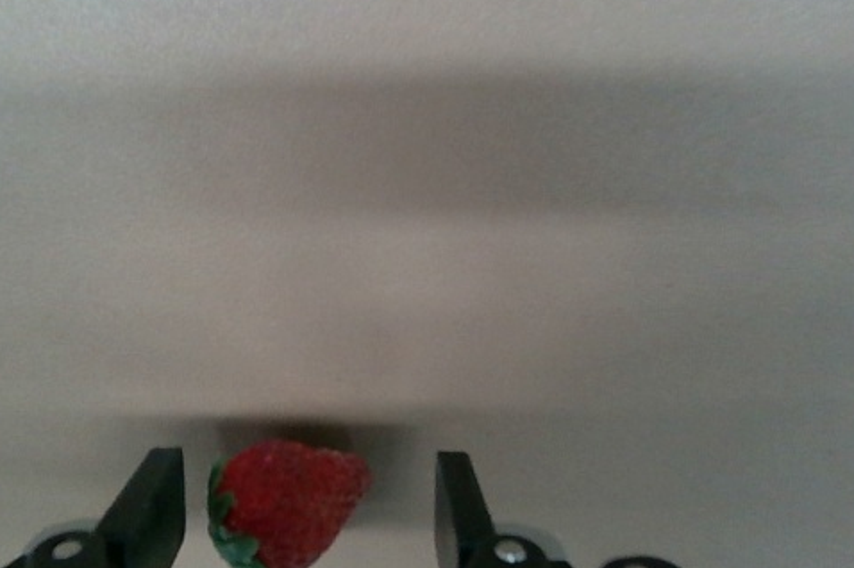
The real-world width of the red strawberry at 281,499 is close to 4 cm.
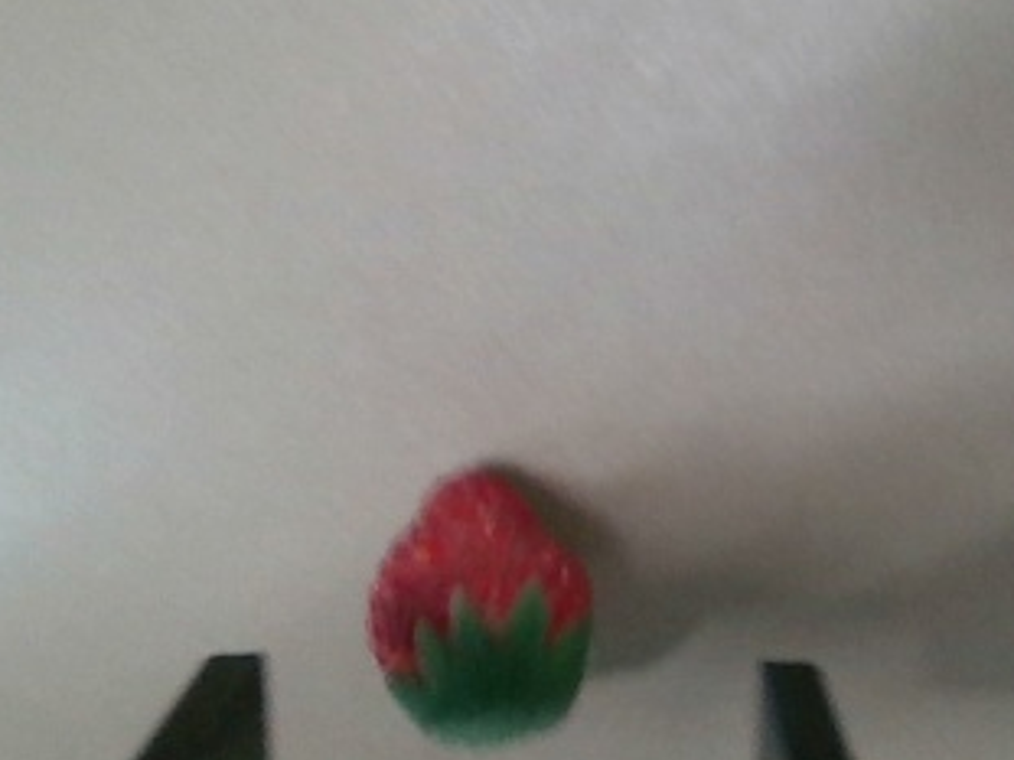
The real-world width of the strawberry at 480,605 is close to 3 cm.
